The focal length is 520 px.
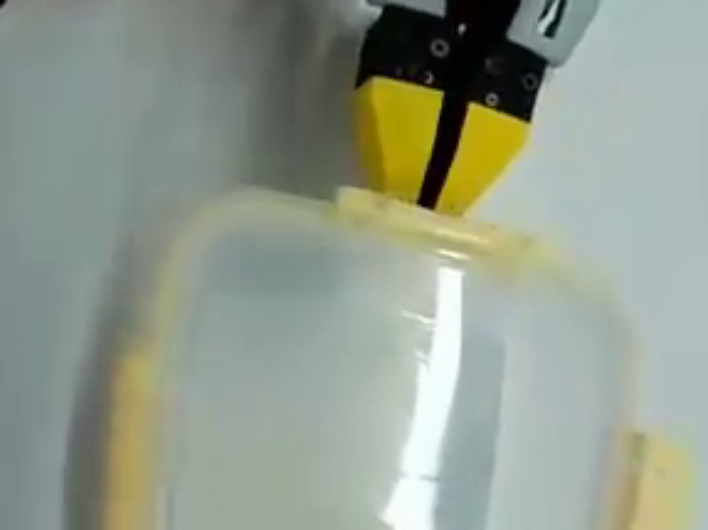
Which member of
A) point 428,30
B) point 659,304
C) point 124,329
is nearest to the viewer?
point 428,30

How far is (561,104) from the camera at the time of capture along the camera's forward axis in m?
0.254

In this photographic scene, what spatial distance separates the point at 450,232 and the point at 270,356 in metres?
0.085

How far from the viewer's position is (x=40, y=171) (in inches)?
7.25

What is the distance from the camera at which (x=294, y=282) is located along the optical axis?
19.6 centimetres

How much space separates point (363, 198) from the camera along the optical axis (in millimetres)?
132

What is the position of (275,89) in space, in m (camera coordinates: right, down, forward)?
(-0.034, -0.077, 0.215)

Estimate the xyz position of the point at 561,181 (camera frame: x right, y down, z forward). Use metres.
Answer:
(0.099, -0.045, 0.240)

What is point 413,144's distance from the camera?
0.146 metres

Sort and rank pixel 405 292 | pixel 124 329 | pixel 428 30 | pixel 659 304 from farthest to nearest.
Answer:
pixel 659 304, pixel 405 292, pixel 124 329, pixel 428 30

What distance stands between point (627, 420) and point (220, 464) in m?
0.187

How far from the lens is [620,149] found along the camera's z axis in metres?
0.258

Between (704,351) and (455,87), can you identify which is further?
(704,351)

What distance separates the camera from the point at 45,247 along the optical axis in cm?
17.8

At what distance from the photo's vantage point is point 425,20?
5.62 inches

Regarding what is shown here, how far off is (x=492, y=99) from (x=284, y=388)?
121 mm

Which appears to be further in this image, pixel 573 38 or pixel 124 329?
pixel 124 329

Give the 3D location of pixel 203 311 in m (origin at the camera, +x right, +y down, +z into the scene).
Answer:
(-0.055, 0.015, 0.185)

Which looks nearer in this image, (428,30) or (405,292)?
(428,30)

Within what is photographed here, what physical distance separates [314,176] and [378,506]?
0.433ft

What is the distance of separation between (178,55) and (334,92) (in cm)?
7.1

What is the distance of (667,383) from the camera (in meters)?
0.230

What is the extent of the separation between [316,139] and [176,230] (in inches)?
2.65
